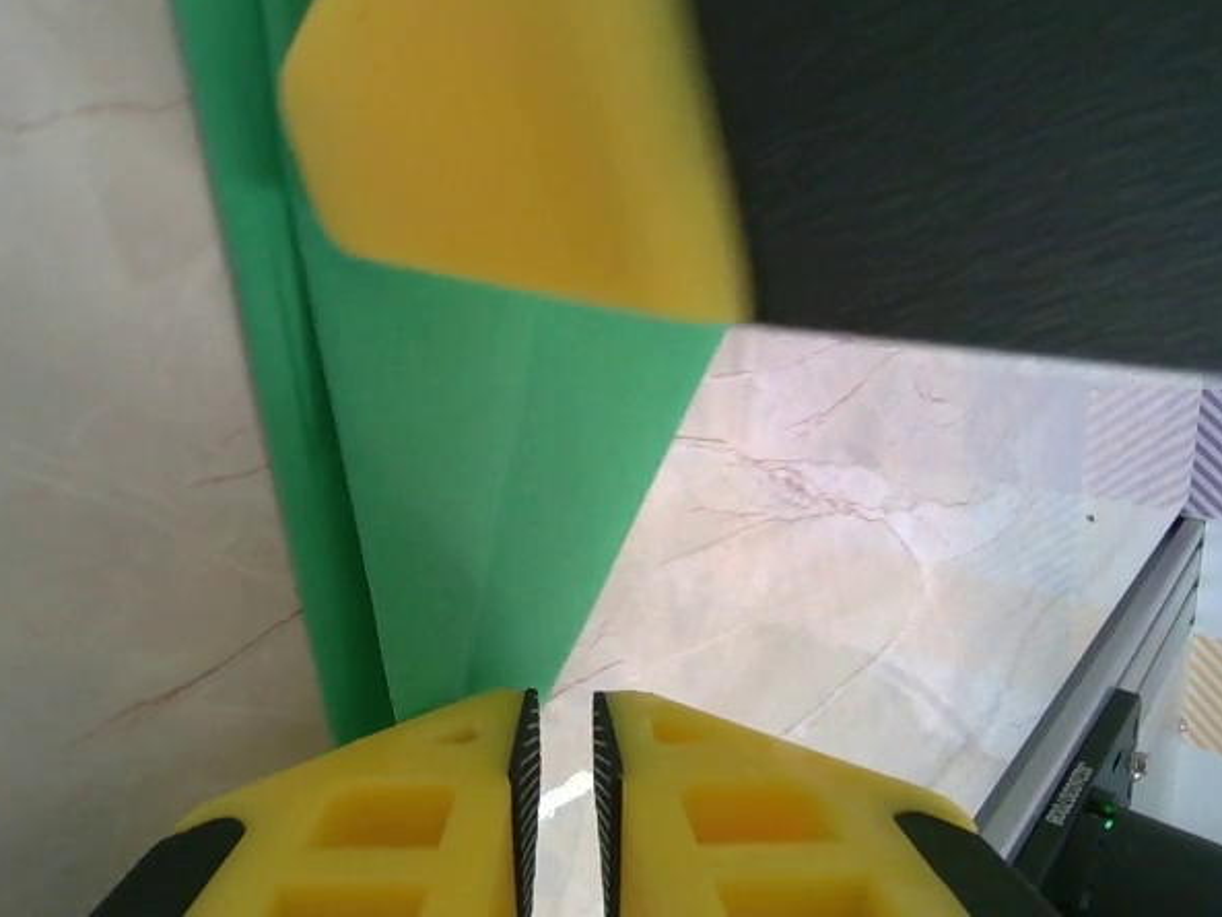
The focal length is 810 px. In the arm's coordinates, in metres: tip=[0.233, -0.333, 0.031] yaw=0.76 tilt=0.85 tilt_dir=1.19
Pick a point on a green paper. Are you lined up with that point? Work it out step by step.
Green paper: pixel (510, 421)
Where the gripper would land if lowered vertically: (500, 699)
Error right in the picture ≈ -0.001 m
Error up in the picture ≈ 0.035 m
Picture right, in the arm's axes = (cos(yaw), sin(yaw)) = (cos(0.76), sin(0.76)) = (0.725, 0.689)
Picture up, in the arm's axes = (-sin(yaw), cos(yaw)) = (-0.689, 0.725)
Move = error right × picture right + error up × picture up = -0.001 × (0.725, 0.689) + 0.035 × (-0.689, 0.725) = (-0.025, 0.025) m
New position = tip + move = (0.233, -0.333) + (-0.025, 0.025) = (0.208, -0.308) m
Length of the move = √((-0.025)² + 0.025²) = 0.035 m
Lined up (within 0.02 m)? 0.035 ≥ 0.02, so no
